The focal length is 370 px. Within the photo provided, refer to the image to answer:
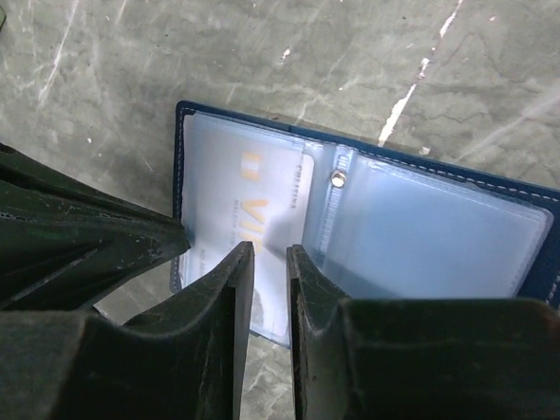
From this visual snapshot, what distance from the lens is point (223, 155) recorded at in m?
0.162

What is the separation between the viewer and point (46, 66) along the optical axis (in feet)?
0.708

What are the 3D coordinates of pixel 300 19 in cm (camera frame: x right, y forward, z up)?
(0.7, 13.5, 7.0)

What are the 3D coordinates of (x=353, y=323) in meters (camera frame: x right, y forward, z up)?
(0.007, 0.037, -0.011)

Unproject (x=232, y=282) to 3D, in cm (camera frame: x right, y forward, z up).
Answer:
(-1.4, 11.3, -2.2)

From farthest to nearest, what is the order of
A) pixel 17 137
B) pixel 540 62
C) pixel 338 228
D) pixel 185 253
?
pixel 17 137
pixel 185 253
pixel 338 228
pixel 540 62

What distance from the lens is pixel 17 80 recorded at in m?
0.234

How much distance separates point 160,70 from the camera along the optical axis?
174 millimetres

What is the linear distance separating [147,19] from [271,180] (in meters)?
0.096

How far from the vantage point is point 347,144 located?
138 mm

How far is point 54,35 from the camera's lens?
0.205 m

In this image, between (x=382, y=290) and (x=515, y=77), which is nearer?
(x=515, y=77)

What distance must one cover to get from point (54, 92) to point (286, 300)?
7.17 inches

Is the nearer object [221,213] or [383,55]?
[383,55]

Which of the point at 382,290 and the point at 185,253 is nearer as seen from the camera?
the point at 382,290

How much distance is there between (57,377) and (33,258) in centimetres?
11.4

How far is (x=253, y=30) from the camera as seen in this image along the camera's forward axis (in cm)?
14.5

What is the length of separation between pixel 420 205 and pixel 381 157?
2.2 centimetres

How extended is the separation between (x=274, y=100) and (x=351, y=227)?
0.059 m

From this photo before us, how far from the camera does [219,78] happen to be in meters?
0.159

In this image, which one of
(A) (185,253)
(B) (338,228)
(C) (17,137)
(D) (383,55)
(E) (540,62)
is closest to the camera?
(E) (540,62)

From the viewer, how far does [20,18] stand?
0.708 ft

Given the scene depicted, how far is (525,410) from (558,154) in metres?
0.107
